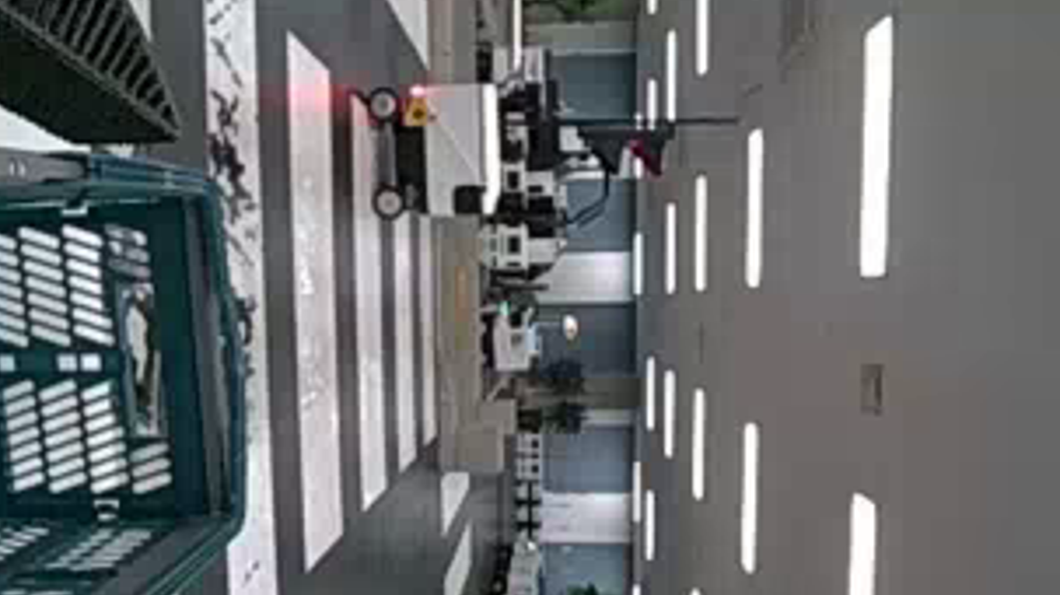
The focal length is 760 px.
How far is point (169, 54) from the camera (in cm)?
210.0
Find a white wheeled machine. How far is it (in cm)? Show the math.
Pixel: (435, 120)
Endpoints: (433, 85), (438, 214)
Apparent size = √((438 - 433)² + (214 - 85)²) = 129 px
Actual size ≈ 71.8 cm
Depth = focal length × actual size / apparent size = 760 × 71.8 / 129 = 423.0 cm
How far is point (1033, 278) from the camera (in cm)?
259.0
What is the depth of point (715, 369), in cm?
782.1
